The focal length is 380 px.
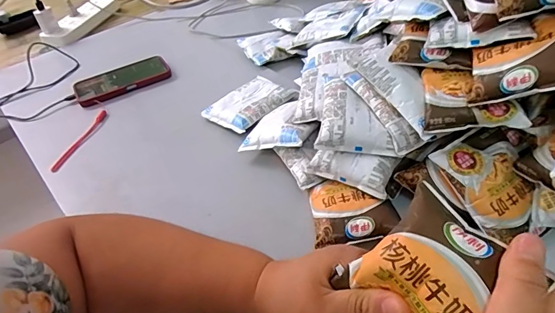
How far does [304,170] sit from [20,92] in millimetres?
598

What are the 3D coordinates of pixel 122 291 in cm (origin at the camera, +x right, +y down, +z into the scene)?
(-13.5, 11.7, 33.4)

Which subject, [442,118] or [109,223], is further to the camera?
[442,118]

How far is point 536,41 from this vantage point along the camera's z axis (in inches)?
13.80

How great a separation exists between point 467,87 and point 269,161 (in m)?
0.255

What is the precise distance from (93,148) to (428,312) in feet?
1.745

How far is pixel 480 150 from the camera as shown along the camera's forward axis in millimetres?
410

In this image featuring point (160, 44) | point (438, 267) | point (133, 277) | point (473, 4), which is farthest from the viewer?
point (160, 44)

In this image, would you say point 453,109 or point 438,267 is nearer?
point 438,267

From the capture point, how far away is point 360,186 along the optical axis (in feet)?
1.395

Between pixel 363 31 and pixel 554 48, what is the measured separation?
0.309m

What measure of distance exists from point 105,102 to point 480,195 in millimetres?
597

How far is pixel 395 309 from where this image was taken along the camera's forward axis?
9.60 inches

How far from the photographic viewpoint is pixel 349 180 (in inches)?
17.09

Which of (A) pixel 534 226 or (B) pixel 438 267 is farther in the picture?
(A) pixel 534 226

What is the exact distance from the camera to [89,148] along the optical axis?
595mm

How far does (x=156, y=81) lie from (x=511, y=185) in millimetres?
585

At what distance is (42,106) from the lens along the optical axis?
0.688 metres

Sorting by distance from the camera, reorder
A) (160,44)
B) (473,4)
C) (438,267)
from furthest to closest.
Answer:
(160,44), (473,4), (438,267)

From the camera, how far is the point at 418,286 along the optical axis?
239 millimetres

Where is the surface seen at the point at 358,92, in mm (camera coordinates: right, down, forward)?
(96, -75, 457)

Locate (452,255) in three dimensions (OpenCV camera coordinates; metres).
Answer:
(0.106, 0.060, 0.234)

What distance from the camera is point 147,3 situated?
1.065 meters
